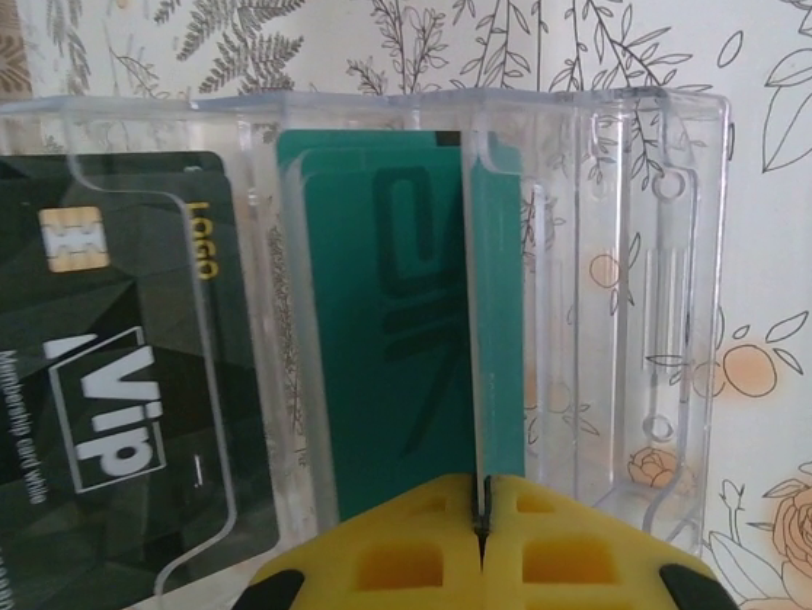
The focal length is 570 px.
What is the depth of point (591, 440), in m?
0.157
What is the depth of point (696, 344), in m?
0.136
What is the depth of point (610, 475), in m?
0.156
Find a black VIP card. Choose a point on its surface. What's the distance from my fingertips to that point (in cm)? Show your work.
Where the fingertips would meet: at (481, 505), depth ≈ 9.4 cm
Black VIP card: at (118, 485), depth ≈ 10.5 cm
Forward = object depth - fingertip depth = 10.5 - 9.4 = 1.1 cm
Right of the fingertips ≈ -6.8 cm
Down from the fingertips ≈ 0.1 cm
Distance = √(forward² + right² + down²) = √(1.1² + (-6.8)² + 0.1²) = 6.9 cm
